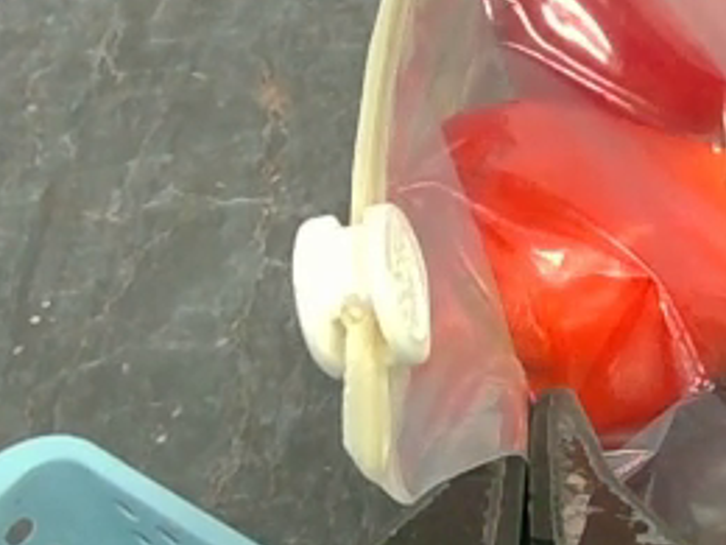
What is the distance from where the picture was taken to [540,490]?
0.104 meters

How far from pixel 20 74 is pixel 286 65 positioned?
12.1 cm

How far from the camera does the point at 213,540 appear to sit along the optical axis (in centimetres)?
24.9

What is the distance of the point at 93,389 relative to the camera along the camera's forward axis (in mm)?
392

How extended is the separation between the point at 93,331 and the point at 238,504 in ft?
0.314

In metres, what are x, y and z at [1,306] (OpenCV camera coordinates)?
(-0.130, 0.012, 0.425)

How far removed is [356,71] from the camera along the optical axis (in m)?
0.479

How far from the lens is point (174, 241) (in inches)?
16.98

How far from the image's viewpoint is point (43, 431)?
385mm

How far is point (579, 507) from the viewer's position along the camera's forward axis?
0.098 metres

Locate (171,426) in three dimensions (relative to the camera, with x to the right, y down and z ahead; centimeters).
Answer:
(-6.2, 5.1, 37.6)

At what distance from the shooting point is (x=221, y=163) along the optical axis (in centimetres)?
45.5

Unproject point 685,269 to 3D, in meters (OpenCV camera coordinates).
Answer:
(0.051, 0.000, 0.166)

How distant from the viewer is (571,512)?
0.319 feet
